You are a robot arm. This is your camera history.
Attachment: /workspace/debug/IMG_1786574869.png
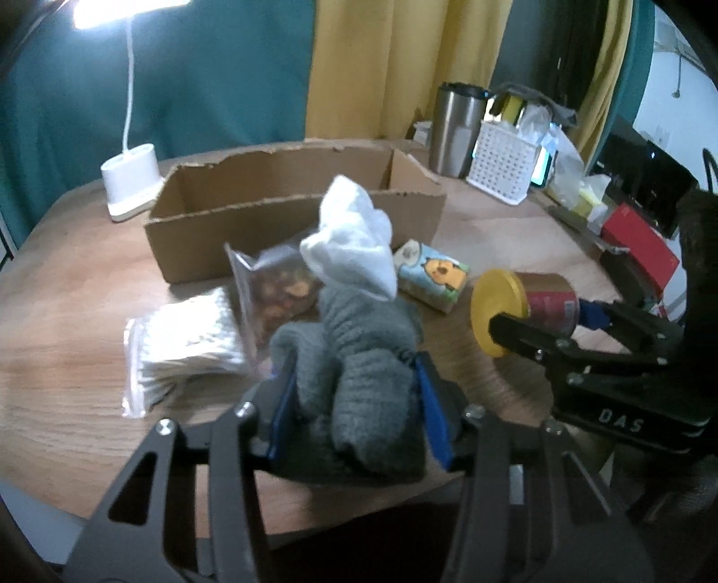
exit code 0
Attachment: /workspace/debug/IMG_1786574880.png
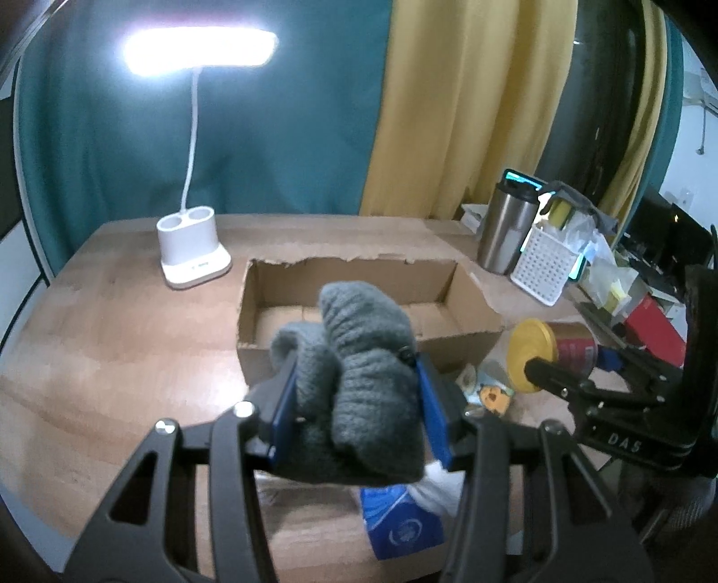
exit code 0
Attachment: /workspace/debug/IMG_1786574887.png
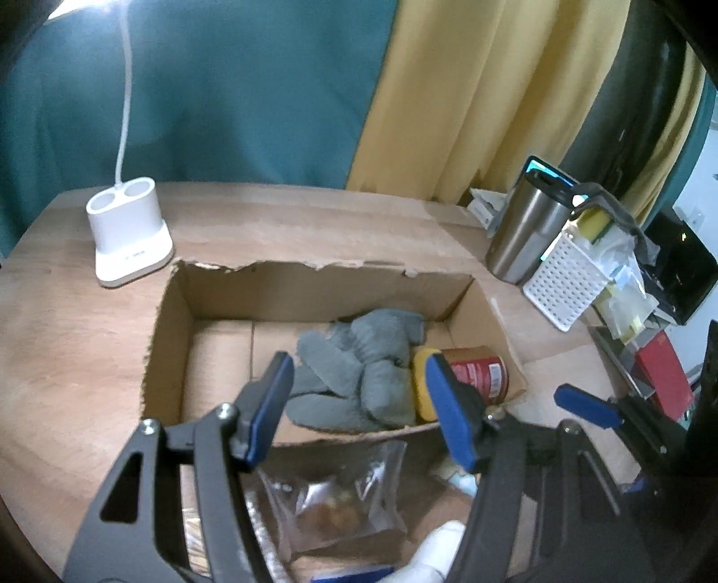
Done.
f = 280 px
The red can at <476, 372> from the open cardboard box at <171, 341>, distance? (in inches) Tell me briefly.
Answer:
About 8.6 in, straight-line.
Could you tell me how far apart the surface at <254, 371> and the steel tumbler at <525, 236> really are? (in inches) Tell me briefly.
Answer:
I'd say 13.9 in.
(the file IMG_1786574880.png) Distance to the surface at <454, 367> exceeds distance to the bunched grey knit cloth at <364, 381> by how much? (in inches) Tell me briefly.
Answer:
Approximately 7.3 in.
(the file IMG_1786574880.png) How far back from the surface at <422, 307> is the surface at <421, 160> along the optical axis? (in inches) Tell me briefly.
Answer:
5.3 in more distance.
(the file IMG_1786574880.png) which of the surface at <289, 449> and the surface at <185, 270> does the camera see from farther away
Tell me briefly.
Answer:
I'd go with the surface at <185, 270>.
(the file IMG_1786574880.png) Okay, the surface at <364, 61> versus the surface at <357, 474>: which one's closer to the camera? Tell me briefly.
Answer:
The surface at <357, 474>, it seems.
